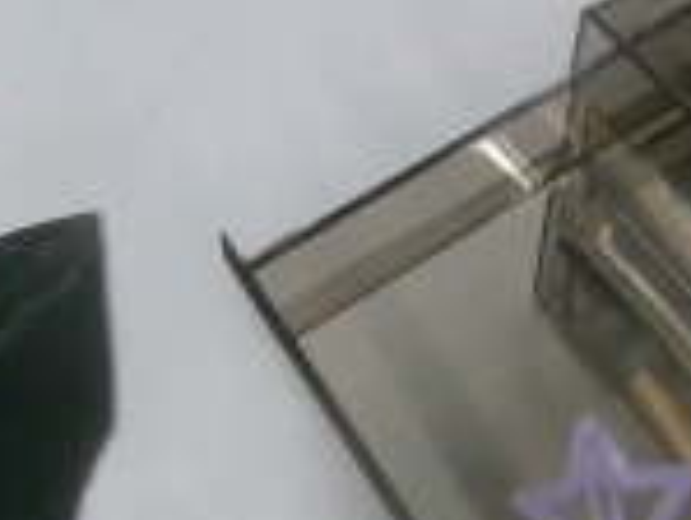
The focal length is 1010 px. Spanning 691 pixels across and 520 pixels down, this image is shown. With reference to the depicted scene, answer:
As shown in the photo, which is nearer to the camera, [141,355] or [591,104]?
[591,104]

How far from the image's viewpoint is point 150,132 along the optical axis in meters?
0.28

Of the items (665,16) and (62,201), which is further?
(62,201)

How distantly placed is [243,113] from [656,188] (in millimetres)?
141

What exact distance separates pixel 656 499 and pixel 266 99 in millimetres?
147

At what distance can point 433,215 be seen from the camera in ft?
0.55

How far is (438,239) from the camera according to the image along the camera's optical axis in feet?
0.57

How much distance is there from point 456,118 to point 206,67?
7.4cm

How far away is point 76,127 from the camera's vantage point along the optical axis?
0.933 ft

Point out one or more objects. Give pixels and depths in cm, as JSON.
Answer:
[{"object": "pale purple star-shaped clip", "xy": [609, 513], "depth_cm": 22.0}]

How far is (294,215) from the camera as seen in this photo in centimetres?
26.4

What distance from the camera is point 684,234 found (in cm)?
16.9

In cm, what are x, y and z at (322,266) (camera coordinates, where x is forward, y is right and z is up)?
(15.8, -0.3, -0.1)

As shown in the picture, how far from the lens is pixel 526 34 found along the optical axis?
287 mm

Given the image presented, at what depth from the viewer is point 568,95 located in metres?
0.17

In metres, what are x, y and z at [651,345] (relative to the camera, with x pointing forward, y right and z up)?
(0.201, 0.062, -0.017)

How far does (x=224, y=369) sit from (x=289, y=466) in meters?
0.03

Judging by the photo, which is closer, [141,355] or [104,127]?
[141,355]
